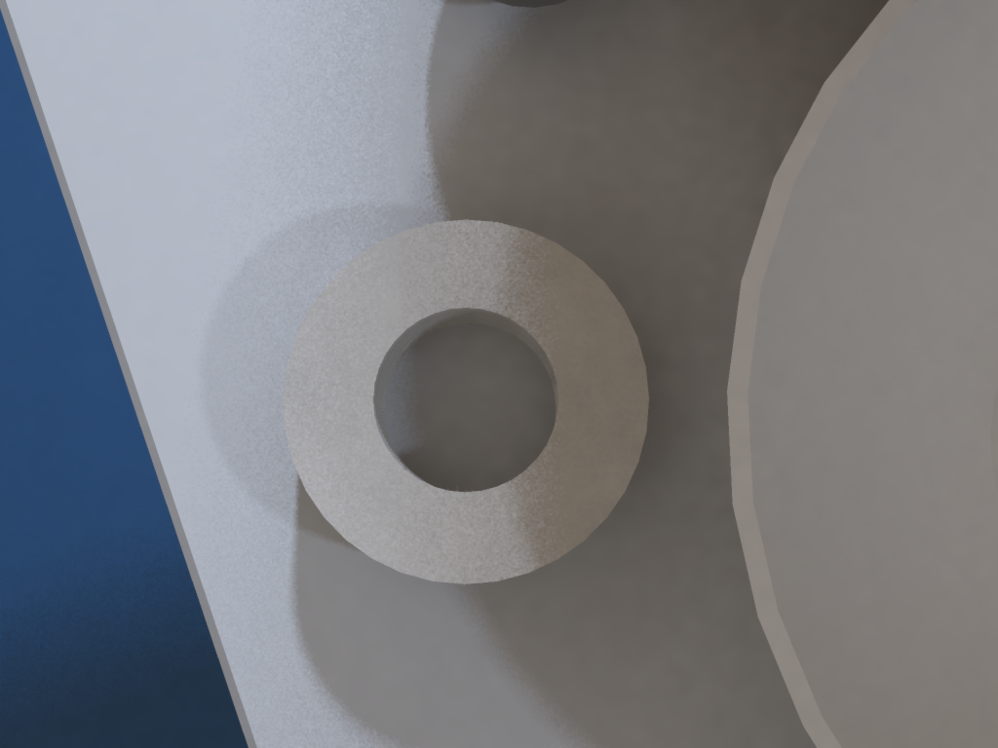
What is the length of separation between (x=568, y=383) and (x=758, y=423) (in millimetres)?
41

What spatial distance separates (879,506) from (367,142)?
11.6 centimetres

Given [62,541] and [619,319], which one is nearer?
[619,319]

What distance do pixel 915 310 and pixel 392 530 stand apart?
10.1 centimetres

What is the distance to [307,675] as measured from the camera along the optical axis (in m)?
0.249

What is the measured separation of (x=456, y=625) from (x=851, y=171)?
10.6cm

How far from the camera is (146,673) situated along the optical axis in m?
1.153

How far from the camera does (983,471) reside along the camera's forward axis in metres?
0.246

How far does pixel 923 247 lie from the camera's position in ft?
0.791

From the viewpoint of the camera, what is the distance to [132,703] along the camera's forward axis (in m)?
1.151

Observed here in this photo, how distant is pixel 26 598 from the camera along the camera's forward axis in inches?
45.77

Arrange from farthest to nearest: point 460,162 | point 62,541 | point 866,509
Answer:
point 62,541, point 460,162, point 866,509

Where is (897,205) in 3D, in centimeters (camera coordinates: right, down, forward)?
(6.8, -2.9, 23.4)

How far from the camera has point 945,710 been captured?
0.227 meters

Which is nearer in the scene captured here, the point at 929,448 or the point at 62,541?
the point at 929,448

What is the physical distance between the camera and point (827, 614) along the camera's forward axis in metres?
0.217

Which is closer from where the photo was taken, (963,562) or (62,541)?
(963,562)

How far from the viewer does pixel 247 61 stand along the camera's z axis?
26.2 cm

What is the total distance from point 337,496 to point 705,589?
70 mm

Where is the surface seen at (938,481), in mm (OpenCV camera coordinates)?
(79, 19, 245)

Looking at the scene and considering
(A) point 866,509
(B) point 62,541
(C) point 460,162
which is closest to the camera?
(A) point 866,509

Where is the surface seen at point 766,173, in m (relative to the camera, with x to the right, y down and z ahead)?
(0.051, -0.038, 0.258)

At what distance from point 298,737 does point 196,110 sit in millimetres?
120
